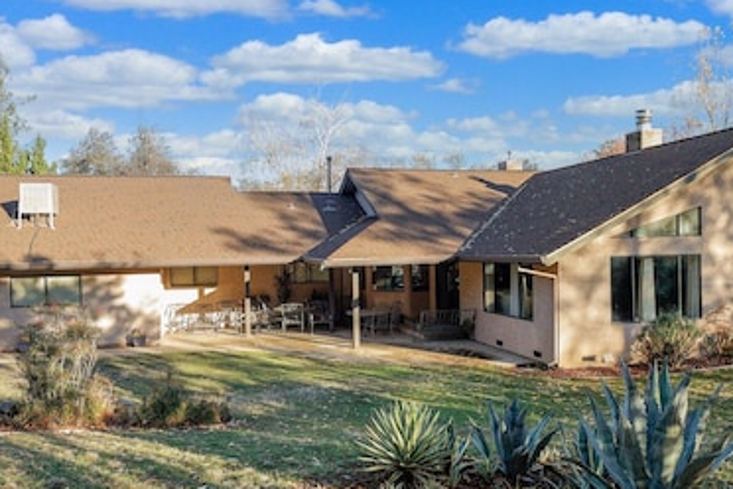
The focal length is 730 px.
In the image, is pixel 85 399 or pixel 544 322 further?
pixel 544 322

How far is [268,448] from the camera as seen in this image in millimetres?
8101

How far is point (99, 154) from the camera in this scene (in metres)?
48.5

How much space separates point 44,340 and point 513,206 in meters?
14.8

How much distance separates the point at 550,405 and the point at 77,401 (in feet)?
23.8

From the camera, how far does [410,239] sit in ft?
66.4

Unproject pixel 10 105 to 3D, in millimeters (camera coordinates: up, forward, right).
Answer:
(7321, 38034, -18781)

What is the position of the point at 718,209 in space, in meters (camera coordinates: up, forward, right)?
(0.76, 16.57, 7.86)

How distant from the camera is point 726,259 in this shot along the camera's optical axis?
16.7 m

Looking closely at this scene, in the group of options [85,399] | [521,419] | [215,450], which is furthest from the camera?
[85,399]

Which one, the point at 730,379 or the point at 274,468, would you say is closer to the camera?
the point at 274,468

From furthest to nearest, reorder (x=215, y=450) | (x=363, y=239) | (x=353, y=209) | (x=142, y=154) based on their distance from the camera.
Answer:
1. (x=142, y=154)
2. (x=353, y=209)
3. (x=363, y=239)
4. (x=215, y=450)

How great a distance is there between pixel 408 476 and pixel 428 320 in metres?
14.9

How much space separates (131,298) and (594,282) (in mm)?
12530

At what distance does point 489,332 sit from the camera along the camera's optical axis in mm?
19230

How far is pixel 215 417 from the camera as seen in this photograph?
34.4 ft

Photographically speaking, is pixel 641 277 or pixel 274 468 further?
pixel 641 277

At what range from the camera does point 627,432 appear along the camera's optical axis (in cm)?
494

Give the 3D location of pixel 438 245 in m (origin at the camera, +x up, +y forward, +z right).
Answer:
(-0.03, 20.12, 1.97)

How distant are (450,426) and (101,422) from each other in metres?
5.99

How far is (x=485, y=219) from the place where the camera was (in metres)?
22.3

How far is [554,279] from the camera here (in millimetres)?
15729

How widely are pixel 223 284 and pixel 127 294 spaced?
3.76m
